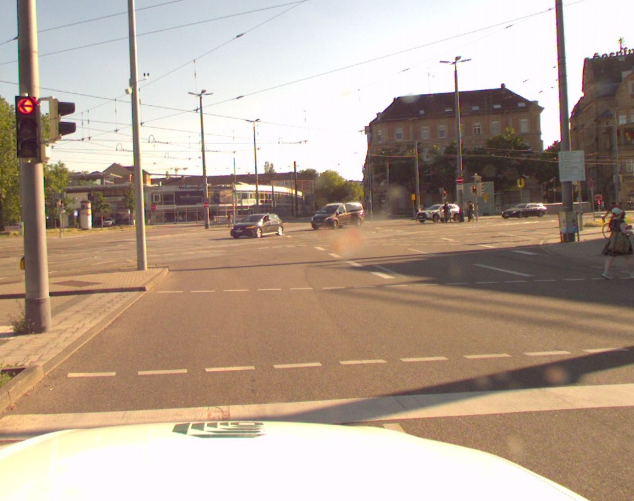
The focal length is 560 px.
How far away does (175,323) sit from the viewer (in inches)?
309

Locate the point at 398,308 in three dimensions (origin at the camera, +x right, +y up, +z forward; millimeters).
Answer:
(1211, -909, 9414)

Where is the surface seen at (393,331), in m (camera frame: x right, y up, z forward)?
(0.92, -1.03, 7.68)

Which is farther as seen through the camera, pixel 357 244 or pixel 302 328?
pixel 357 244

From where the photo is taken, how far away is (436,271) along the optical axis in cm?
1548

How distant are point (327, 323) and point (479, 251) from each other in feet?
47.7

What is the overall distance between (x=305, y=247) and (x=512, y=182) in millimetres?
68023

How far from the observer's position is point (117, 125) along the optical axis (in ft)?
77.7

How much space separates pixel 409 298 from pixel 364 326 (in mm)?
2990

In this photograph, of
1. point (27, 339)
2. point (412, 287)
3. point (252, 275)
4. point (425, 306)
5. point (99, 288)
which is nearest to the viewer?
point (27, 339)

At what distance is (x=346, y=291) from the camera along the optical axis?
11.6 m

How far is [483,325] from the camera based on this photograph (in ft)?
26.8

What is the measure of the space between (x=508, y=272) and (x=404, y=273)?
255 centimetres

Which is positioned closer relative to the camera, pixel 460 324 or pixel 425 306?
pixel 460 324

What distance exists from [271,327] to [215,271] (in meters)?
7.86

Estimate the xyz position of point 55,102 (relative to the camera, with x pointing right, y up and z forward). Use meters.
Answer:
(-3.54, 1.97, 6.89)

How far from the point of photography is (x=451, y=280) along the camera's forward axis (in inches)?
531

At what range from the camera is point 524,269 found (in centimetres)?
1595

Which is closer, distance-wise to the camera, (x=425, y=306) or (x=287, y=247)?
(x=425, y=306)

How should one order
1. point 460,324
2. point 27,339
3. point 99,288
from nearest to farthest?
1. point 27,339
2. point 460,324
3. point 99,288

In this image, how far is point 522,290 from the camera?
11.9 metres

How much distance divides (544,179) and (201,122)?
5195cm

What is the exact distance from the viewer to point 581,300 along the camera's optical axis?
10620 mm
